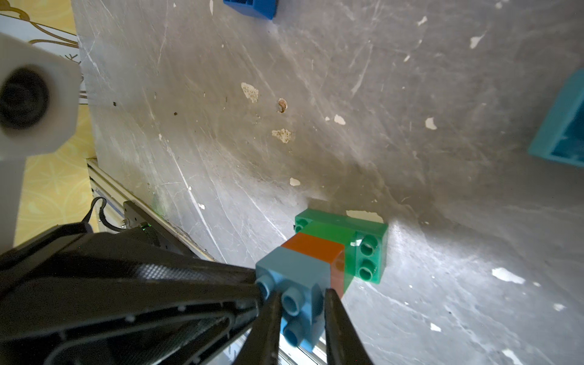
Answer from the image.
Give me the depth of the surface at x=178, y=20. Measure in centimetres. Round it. 18 cm
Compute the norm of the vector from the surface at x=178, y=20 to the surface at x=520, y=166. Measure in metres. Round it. 0.26 m
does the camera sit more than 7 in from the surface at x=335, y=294 no
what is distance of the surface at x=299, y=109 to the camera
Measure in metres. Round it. 0.14 m
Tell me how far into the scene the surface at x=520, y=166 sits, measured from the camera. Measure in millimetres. 91 mm
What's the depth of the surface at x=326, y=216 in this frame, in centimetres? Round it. 14 cm
